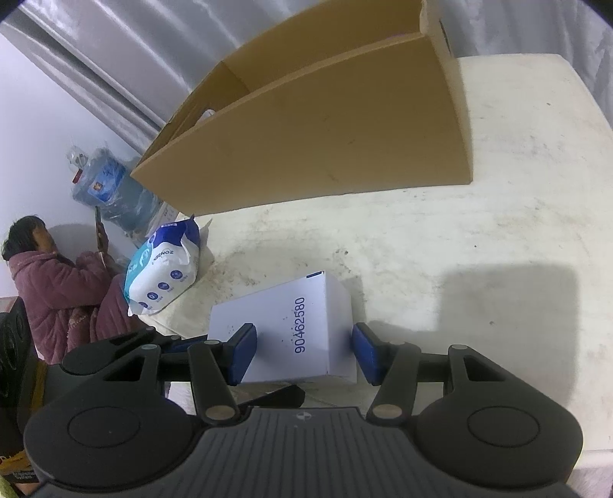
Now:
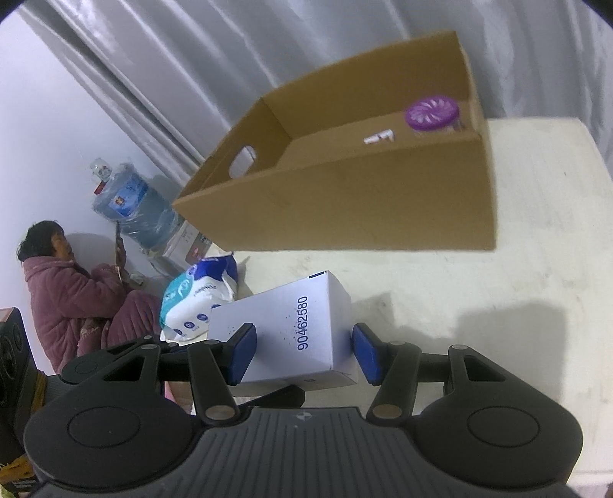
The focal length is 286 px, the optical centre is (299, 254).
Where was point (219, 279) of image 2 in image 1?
[178, 243]
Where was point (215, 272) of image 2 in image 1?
[174, 237]
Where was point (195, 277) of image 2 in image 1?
[154, 244]
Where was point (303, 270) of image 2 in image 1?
[262, 224]
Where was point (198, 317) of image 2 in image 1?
[159, 286]
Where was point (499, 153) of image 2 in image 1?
[472, 86]
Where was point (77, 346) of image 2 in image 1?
[67, 337]
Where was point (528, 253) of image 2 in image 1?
[514, 185]
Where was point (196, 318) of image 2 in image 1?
[157, 288]
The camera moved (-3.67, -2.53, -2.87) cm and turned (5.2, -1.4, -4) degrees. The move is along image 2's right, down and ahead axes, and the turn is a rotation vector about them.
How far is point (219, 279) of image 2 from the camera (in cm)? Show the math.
In image 1: (178, 243)
Lens distortion: too large to triangulate
Depth by eye ≈ 37.6 cm
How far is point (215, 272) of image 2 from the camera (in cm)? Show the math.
In image 1: (174, 237)
Lens distortion: too large to triangulate
Depth by eye ≈ 37.7 cm
